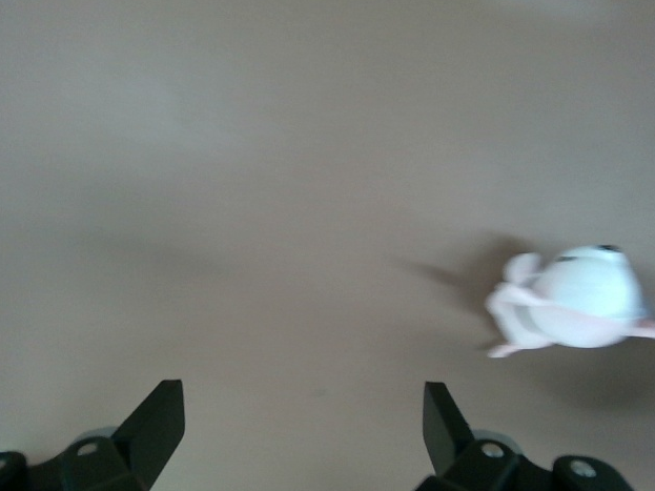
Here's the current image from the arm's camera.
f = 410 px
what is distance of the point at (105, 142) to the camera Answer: About 56 cm
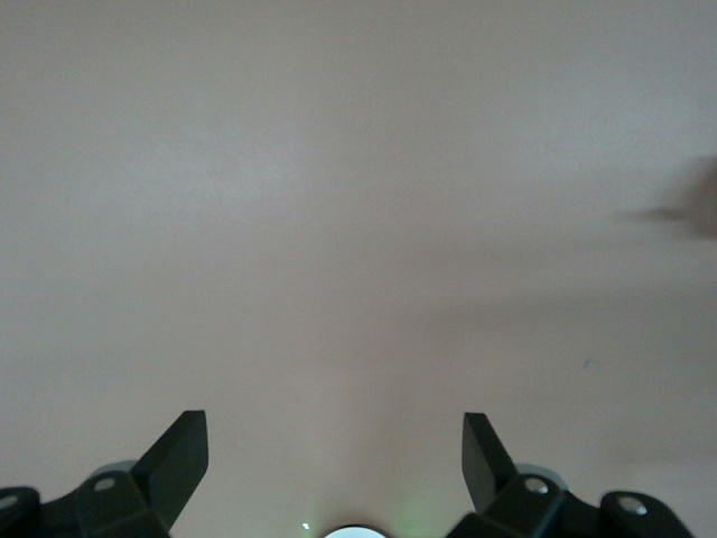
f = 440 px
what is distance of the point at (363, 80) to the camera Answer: About 60 cm
